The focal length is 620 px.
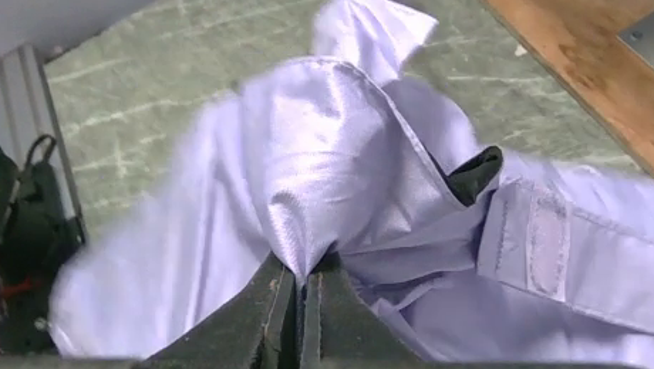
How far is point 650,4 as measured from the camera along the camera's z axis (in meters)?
0.529

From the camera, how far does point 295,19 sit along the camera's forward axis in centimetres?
65.5

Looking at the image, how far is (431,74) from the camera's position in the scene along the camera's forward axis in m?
0.572

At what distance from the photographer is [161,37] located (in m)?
0.698

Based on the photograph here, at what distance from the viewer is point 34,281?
1.840ft

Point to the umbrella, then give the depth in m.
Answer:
[343,165], 0.126 m

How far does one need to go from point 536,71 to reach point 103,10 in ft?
1.722

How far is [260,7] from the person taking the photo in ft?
2.228

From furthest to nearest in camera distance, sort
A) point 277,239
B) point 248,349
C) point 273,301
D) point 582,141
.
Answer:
point 582,141 > point 277,239 > point 273,301 > point 248,349

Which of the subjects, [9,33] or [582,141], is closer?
[582,141]

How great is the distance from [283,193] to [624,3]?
20.50 inches

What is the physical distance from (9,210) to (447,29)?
1.390 ft

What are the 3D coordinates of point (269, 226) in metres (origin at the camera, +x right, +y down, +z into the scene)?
(-0.012, 0.008, 0.125)

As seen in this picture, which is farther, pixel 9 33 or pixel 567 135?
pixel 9 33

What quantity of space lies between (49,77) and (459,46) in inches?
18.50

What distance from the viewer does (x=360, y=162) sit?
0.421 feet

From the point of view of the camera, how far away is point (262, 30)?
66.1cm

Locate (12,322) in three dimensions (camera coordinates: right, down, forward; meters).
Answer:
(-0.279, 0.123, 0.547)
